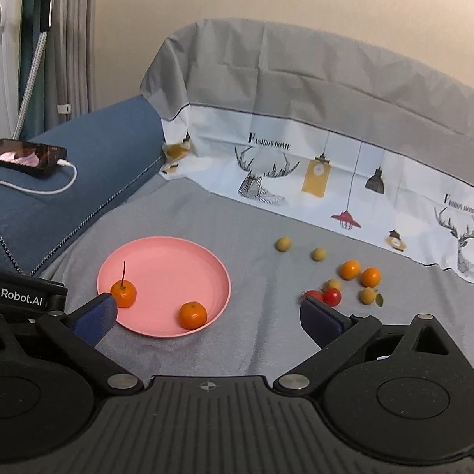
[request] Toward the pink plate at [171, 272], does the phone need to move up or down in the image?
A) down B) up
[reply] A) down
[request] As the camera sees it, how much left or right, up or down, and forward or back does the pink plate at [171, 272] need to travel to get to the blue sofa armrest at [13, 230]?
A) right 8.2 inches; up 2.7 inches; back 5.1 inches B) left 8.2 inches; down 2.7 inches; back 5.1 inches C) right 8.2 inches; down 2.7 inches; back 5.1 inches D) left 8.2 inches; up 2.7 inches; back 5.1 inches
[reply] D) left 8.2 inches; up 2.7 inches; back 5.1 inches
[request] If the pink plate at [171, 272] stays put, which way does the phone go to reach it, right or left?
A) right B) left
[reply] A) right
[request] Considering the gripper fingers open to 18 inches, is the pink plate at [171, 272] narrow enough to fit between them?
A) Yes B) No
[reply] A) Yes
